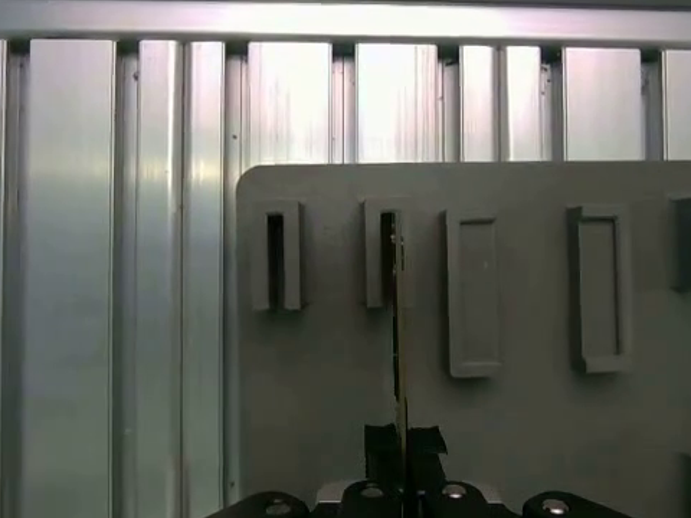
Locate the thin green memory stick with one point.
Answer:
[400, 324]

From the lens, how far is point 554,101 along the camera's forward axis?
8.34 inches

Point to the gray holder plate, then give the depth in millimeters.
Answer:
[527,432], 206 millimeters

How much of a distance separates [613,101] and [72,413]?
233 mm

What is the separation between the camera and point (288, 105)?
0.692ft

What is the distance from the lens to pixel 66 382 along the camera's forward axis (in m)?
0.211

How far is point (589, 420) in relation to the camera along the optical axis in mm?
206

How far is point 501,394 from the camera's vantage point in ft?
0.675

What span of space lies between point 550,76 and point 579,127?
0.073 ft

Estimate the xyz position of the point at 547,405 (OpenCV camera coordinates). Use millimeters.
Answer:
(73, 53, 206)

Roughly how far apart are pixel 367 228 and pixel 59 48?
5.23 inches

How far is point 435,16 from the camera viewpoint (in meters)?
0.211

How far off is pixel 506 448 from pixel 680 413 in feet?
0.218

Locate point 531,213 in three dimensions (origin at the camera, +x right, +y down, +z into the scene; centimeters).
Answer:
(6.8, -1.7, 20.4)

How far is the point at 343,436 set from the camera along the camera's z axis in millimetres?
206

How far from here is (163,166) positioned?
211 mm
